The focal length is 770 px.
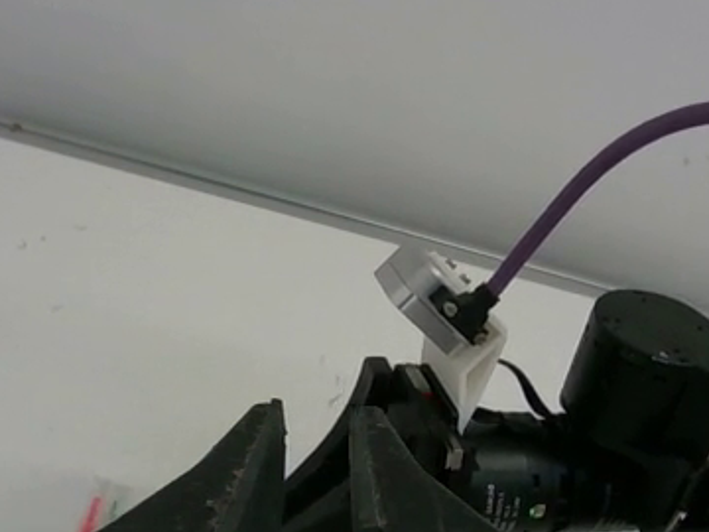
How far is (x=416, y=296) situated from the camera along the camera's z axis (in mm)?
308

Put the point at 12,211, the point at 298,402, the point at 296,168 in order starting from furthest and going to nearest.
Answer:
the point at 296,168, the point at 12,211, the point at 298,402

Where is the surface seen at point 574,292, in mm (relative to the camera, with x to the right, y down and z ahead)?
(230, 29, 808)

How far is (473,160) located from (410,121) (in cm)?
7.7

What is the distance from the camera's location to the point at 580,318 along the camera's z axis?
0.762m

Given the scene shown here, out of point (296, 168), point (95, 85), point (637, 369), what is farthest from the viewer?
point (296, 168)

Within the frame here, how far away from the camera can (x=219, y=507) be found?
9.1 cm

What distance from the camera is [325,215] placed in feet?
2.572

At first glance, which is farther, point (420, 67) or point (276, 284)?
point (420, 67)

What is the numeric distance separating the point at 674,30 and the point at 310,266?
0.385 meters

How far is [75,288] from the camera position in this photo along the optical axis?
0.594 meters

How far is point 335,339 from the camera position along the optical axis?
0.635 m

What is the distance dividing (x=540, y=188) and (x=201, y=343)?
399mm

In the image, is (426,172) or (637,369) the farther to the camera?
(426,172)

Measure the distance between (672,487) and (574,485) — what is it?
4.1 centimetres

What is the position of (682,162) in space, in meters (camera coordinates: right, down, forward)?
(0.328, -0.103, 0.782)

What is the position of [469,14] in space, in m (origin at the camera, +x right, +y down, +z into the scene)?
(0.101, -0.219, 0.694)

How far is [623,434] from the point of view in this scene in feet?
1.070

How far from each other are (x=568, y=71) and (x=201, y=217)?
361 mm

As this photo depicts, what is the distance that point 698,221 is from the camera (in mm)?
825

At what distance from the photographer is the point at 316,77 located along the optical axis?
73.3 centimetres

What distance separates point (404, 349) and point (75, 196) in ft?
1.029

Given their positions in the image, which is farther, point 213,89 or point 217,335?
point 213,89
